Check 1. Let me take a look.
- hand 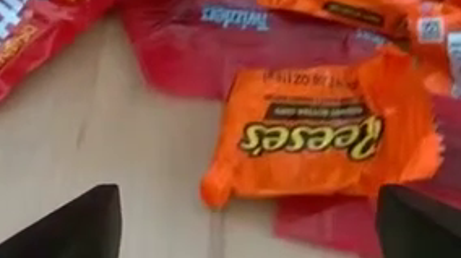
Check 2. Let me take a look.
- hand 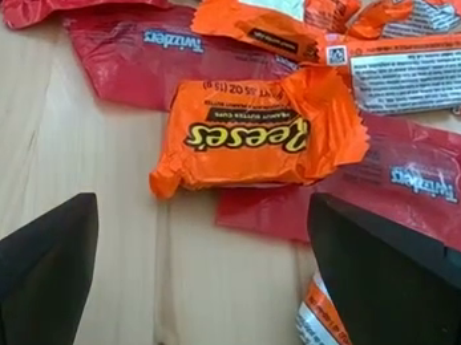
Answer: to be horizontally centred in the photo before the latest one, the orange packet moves left.
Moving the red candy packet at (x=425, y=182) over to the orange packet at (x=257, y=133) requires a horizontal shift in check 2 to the left.
